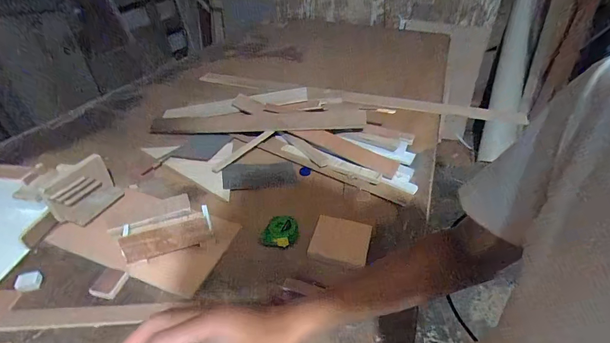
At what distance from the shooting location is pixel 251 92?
1455mm

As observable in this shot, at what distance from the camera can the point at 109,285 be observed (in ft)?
1.901

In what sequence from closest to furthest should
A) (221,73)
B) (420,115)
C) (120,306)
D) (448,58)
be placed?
(120,306) → (420,115) → (221,73) → (448,58)

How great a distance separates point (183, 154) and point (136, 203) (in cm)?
18.1

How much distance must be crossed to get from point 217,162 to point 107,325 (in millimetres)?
447

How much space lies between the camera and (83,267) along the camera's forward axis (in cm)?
63.4

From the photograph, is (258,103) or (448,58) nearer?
(258,103)

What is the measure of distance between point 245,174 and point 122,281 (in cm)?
37.6

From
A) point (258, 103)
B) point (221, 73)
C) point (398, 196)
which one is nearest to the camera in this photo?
point (398, 196)

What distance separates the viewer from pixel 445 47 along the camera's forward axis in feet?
6.934

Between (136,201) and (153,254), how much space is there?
20.5cm

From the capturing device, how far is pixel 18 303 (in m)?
0.553

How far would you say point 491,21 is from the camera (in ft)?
7.850

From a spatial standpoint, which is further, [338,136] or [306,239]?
[338,136]

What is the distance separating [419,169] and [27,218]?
97.7 centimetres

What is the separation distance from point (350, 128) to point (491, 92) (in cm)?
203.7

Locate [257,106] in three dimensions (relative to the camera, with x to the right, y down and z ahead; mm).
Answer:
(-153, -208, 1012)

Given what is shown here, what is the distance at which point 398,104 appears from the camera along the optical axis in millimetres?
1166

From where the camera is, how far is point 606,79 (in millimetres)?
210

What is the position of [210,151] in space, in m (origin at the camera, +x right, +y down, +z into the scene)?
(-0.311, -0.065, 1.039)

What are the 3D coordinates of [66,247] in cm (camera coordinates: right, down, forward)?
(-51.6, 16.5, 68.5)

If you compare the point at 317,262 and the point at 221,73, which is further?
the point at 221,73

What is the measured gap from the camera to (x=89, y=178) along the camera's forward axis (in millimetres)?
700
